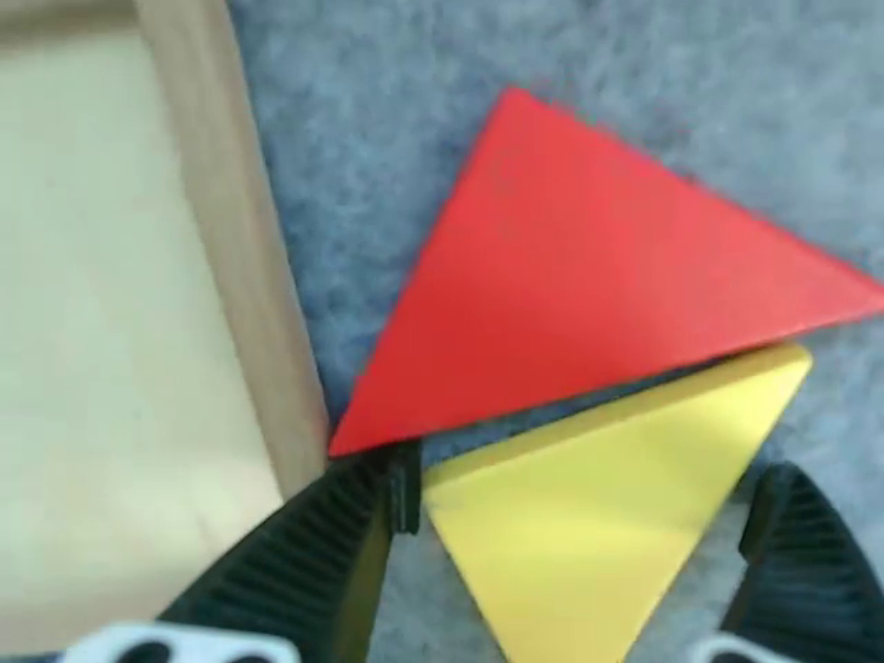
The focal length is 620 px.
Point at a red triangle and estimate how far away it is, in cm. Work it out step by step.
Pixel: (578, 270)
Opposite edges: (536, 100), (611, 385)
Size in the image = √((611 - 536)² + (385 - 100)²) = 295 px
Real size ≈ 4.6 cm
Distance = focal length · real size / size in the image = 620 · 4.6 / 295 = 9.7 cm
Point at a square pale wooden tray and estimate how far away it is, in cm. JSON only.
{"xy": [163, 413], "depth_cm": 11.7}
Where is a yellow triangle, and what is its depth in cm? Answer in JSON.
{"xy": [569, 524], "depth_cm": 11.3}
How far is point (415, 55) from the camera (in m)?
0.096
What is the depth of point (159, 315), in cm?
11.0
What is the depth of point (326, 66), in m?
0.097
